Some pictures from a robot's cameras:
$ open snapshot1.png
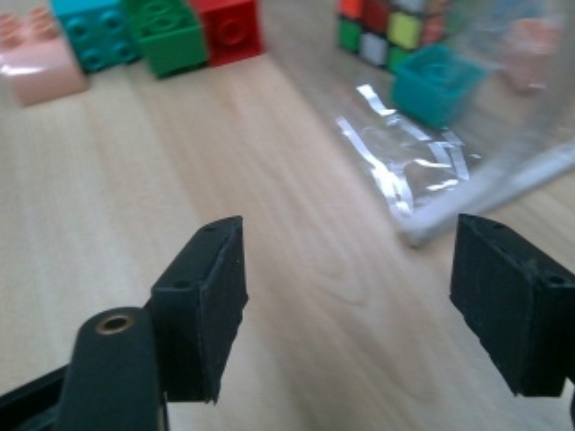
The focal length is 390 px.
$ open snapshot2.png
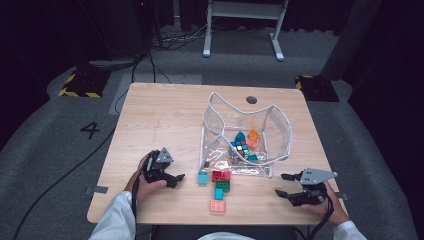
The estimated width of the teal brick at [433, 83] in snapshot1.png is 1.3 inches.
